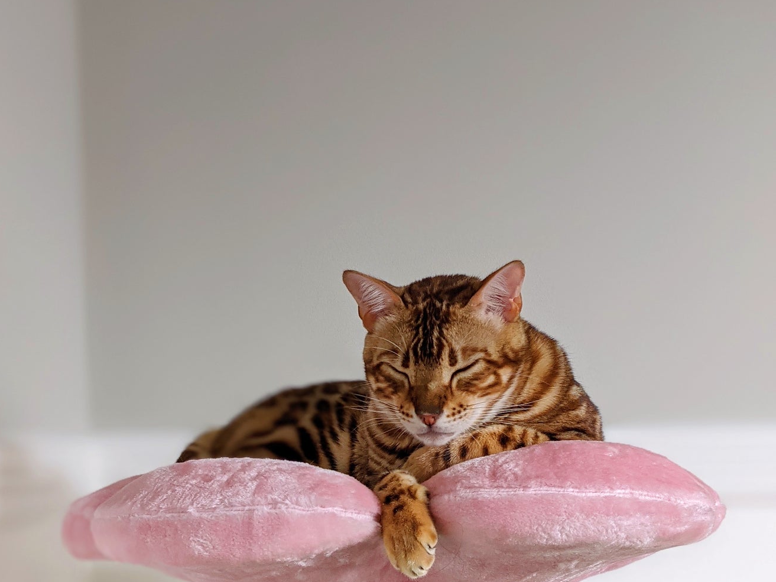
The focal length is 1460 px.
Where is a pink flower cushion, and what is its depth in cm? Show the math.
Pixel: (341, 537)
Opposite edges: (68, 542), (724, 510)
Size in pixels = √((724 − 68)² + (542 − 510)²) = 657 px
Physical size ≈ 39.2 cm
Distance = focal length × physical size ÷ size in pixels = 1460 × 39.2 ÷ 657 = 87.1 cm
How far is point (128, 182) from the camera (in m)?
1.19
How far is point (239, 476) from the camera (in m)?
0.88
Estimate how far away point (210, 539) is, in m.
0.88
